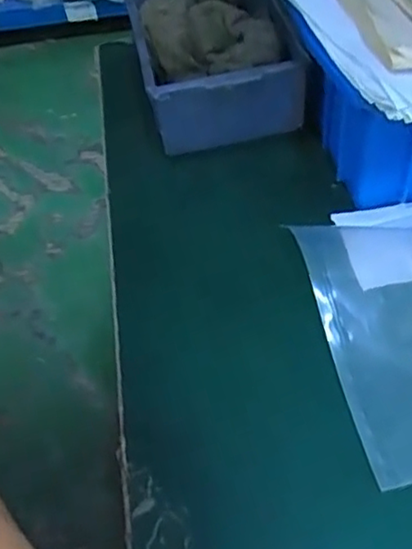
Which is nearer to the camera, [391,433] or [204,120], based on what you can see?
[391,433]

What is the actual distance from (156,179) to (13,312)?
101.8 centimetres

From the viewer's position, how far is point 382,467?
266mm

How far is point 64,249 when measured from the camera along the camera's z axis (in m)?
1.443

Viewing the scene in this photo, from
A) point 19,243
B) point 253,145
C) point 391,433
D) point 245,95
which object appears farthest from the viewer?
point 19,243

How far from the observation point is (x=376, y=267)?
316mm

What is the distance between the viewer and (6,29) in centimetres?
214.3

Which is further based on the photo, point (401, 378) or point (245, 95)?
point (245, 95)

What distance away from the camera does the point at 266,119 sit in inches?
15.22

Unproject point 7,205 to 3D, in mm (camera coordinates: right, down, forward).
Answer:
(-488, -170, 1589)

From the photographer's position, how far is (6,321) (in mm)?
1323

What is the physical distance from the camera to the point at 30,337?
1295mm

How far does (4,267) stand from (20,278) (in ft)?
0.185

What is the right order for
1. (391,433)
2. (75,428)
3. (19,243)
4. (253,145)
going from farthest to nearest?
(19,243)
(75,428)
(253,145)
(391,433)

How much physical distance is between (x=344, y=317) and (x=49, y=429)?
3.034ft

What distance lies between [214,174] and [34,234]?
1163mm

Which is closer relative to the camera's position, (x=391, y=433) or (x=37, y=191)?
(x=391, y=433)

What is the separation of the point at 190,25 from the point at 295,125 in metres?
0.087

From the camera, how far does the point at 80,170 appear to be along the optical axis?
5.281 feet

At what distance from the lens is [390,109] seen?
26.9 centimetres

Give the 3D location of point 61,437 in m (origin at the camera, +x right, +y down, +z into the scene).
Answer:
(-0.244, 0.274, 1.100)

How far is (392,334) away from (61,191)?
1384 mm

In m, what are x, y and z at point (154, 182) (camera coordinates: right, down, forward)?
(-0.031, -0.057, 0.392)
